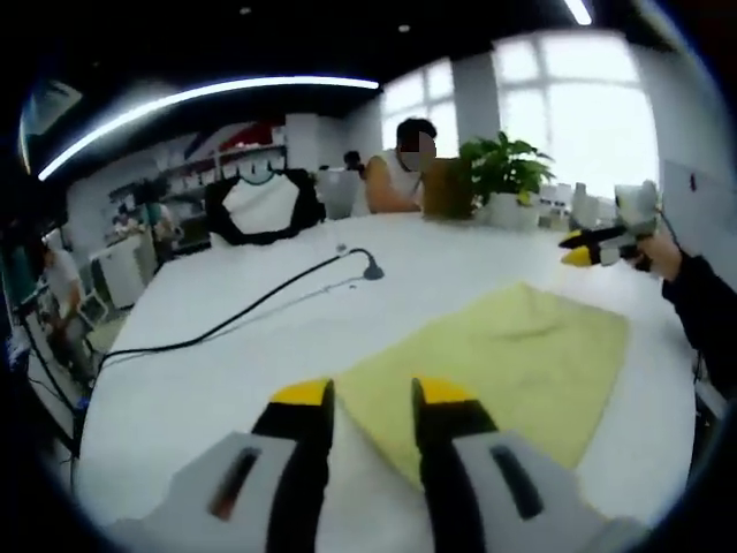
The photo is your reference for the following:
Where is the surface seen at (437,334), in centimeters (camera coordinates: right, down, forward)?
(7.2, 7.2, 26.9)

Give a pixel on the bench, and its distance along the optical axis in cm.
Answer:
[229,380], 20.7 cm

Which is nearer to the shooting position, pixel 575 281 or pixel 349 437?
pixel 349 437

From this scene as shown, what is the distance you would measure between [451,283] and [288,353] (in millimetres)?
281

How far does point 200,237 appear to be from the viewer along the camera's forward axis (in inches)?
148.11

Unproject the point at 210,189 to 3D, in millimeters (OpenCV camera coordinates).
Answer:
(-657, -331, 748)

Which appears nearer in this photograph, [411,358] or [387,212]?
[411,358]

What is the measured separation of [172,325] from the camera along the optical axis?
294mm

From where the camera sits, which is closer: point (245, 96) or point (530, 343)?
point (530, 343)

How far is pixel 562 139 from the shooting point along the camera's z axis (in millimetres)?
1496

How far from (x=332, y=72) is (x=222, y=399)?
14.064 ft

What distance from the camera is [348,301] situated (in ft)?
1.20

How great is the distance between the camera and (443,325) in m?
0.29

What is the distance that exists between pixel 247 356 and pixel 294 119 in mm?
5303

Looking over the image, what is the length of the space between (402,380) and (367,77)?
4.49 meters

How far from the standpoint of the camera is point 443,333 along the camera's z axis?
0.27m

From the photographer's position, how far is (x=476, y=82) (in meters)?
1.98

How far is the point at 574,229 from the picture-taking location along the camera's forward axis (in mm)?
626
